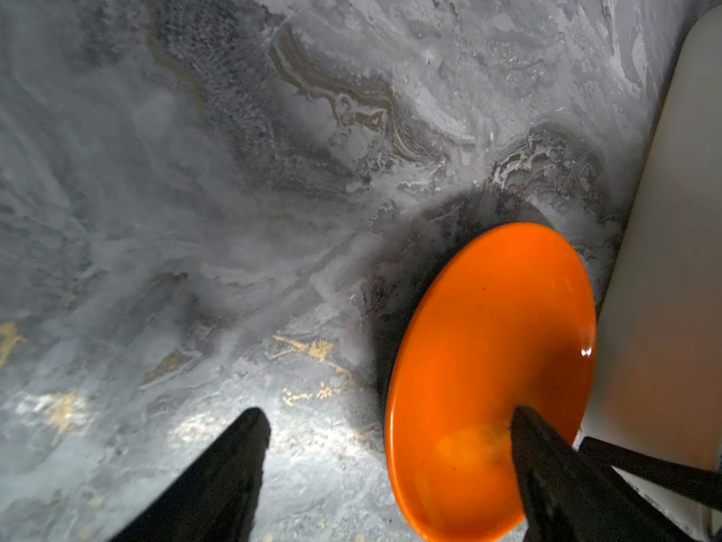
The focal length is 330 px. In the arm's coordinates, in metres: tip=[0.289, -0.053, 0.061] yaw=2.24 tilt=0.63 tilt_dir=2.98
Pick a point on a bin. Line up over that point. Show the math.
Bin: pixel (690, 268)
Spot straight below the gripper: (327, 358)
Gap right in the image ≈ 0.207 m
Gap up in the image ≈ 0.029 m
Image right, in the arm's axes = (cos(yaw), sin(yaw)) = (cos(2.24), sin(2.24)) = (-0.620, 0.784)
Image up, in the arm's axes = (-sin(yaw), cos(yaw)) = (-0.784, -0.620)
Move = gap right · image right + gap up · image up = 0.207 · (-0.620, 0.784) + 0.029 · (-0.784, -0.620) = (-0.151, 0.144) m
New position = tip + move = (0.289, -0.053) + (-0.151, 0.144) = (0.138, 0.091) m
Distance to move = √((-0.151)² + 0.144²) = 0.209 m
Already lined up (within 0.02 m)? 0.209 ≥ 0.02, so no
